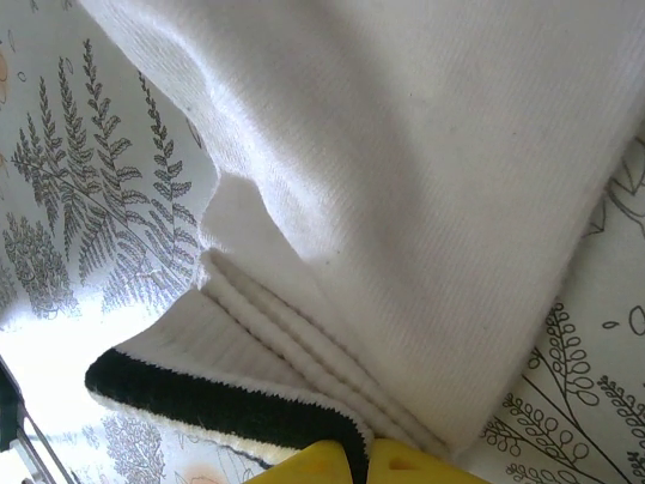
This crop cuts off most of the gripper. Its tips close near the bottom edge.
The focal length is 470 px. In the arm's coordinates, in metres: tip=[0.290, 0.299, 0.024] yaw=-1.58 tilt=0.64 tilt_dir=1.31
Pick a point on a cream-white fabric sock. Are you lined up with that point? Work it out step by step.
Cream-white fabric sock: at (414, 152)
Where the gripper would land, going straight down: (398, 428)
Error right in the picture ~ 0.006 m
Error up in the picture ~ 0.059 m
Picture right, in the arm's axes = (cos(yaw), sin(yaw)) = (cos(-1.58), sin(-1.58)) = (-0.009, -1.000)
Picture up, in the arm's axes = (-sin(yaw), cos(yaw)) = (1.000, -0.009)
Move = error right * picture right + error up * picture up = 0.006 * (-0.009, -1.000) + 0.059 * (1.000, -0.009) = (0.059, -0.007) m
Target = tip + move = (0.290, 0.299) + (0.059, -0.007) = (0.349, 0.292) m
Distance to move = sqrt(0.059**2 + (-0.007)**2) = 0.059 m
Lined up (within 0.02 m)? 0.059 >= 0.02, so no
